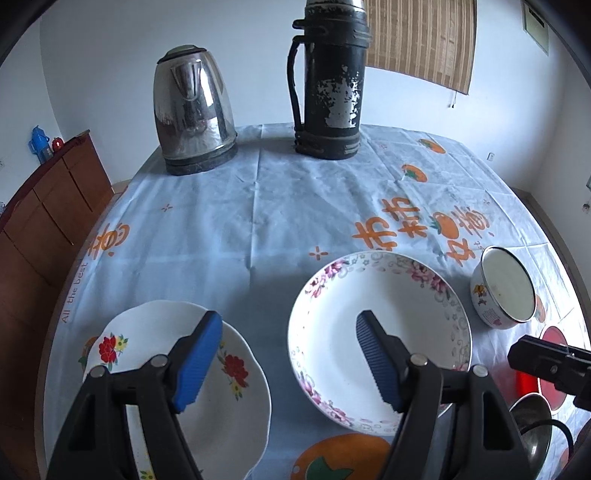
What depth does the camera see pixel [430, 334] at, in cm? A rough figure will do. Roughly 19 centimeters.
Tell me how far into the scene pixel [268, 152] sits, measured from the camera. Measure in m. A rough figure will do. Roughly 0.44 meters.
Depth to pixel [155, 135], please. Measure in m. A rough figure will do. Roughly 1.52 meters.
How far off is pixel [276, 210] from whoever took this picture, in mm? Roughly 314 millimeters.
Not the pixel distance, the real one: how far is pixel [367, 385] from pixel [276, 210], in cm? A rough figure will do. Roughly 24 centimeters.
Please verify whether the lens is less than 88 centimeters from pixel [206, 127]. Yes.
